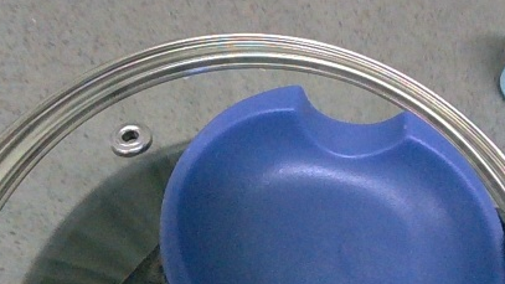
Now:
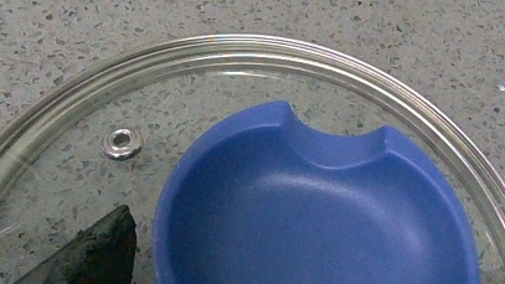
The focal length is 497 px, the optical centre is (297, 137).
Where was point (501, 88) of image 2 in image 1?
out of view
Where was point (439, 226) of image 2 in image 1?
moved
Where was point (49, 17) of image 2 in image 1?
out of view
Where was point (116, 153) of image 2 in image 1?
moved
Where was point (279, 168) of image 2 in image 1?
moved
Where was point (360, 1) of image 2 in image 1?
out of view
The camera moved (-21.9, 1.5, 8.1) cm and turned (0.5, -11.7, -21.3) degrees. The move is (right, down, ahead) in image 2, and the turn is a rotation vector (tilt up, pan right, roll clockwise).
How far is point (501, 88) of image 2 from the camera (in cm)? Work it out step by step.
Same point in image 1: out of view, so can't triangulate
Estimated depth ~ 20.1 cm
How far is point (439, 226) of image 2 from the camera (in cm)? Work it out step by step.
Same point in image 1: it moved, so can't triangulate
Estimated depth ~ 9.5 cm
